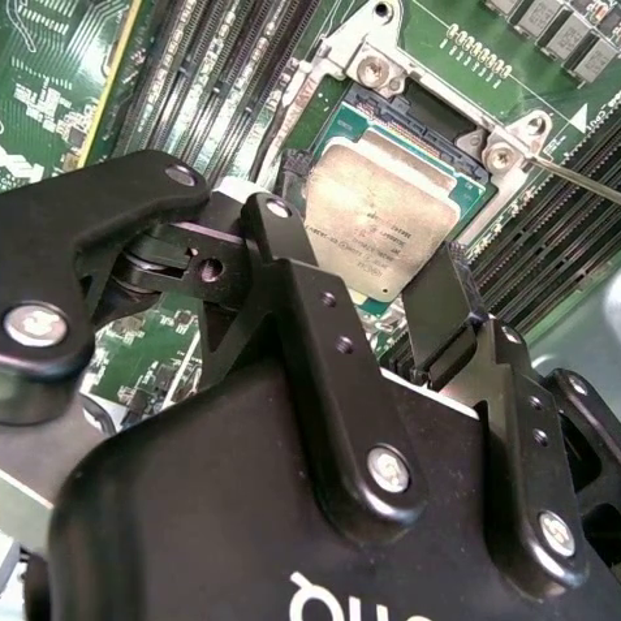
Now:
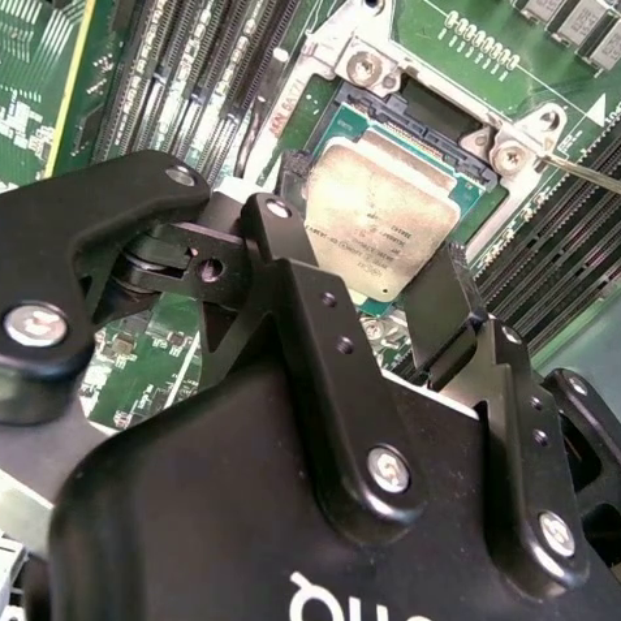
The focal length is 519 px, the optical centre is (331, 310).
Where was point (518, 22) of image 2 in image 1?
[512, 36]
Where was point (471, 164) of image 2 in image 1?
[465, 162]
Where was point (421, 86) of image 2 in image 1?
[422, 90]
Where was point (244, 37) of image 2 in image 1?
[264, 38]
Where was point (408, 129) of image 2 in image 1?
[409, 128]
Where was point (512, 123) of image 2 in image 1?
[503, 126]
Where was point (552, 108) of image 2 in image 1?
[539, 115]
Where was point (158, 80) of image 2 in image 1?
[183, 73]
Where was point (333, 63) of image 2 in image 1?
[345, 65]
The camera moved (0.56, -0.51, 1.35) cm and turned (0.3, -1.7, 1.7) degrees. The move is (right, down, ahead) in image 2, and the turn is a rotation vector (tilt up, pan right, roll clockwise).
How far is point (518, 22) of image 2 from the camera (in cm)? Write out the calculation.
Match in image 1: (512, 36)
Lens distortion: small
Corrected for the turn = (512, 36) rotated by (-0.3, 1.7, -1.7) degrees = (521, 31)
Parallax in y = 31 − 22 = 9 px, too small to triangulate
Estimated depth ≈ 12.7 cm
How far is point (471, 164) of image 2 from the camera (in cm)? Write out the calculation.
Match in image 1: (465, 162)
Lens distortion: small
Corrected for the turn = (465, 162) rotated by (-0.3, 1.7, -1.7) degrees = (477, 160)
Parallax in x = 477 − 471 = 6 px, too small to triangulate
Estimated depth ≈ 14.5 cm
